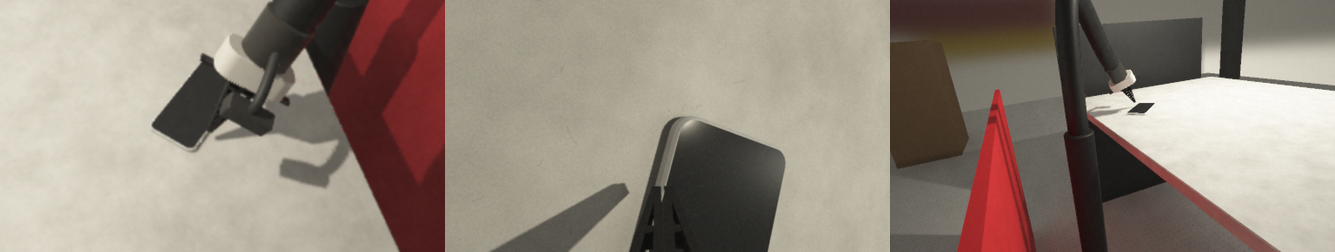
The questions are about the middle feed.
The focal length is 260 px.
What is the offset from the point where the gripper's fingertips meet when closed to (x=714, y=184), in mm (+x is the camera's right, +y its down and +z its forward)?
(25, 3, 25)

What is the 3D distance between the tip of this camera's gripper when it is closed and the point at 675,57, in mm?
64

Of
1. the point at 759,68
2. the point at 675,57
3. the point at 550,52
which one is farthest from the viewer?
the point at 759,68

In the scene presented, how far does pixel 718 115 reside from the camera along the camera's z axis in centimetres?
13.7

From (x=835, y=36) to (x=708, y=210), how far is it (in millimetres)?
154

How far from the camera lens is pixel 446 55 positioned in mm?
87

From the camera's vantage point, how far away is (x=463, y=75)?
0.292 feet

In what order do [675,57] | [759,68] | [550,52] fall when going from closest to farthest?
1. [550,52]
2. [675,57]
3. [759,68]

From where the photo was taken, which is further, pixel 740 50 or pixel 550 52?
pixel 740 50

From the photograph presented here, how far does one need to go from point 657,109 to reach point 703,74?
1.27 inches

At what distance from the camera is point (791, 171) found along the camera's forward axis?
6.41 inches

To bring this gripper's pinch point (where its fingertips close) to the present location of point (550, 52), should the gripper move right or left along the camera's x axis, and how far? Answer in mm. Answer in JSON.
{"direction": "left", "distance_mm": 44}

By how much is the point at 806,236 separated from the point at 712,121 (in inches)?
4.17

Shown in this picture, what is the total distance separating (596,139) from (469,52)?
53 millimetres

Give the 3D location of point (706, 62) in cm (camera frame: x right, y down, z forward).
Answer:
(2.0, -3.3, 13.3)

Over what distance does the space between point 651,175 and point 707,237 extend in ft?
0.133

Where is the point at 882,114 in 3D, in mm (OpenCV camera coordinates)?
(174, -9, 210)

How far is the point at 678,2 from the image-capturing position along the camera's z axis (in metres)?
0.126

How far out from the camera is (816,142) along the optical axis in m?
0.173

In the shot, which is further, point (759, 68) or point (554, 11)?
point (759, 68)

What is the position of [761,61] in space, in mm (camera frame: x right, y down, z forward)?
(55, -37, 151)

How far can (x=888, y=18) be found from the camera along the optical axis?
21.4cm

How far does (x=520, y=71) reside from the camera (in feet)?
0.316

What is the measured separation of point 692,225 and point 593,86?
0.077 meters

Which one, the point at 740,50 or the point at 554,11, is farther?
the point at 740,50

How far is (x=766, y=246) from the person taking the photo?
0.465 feet
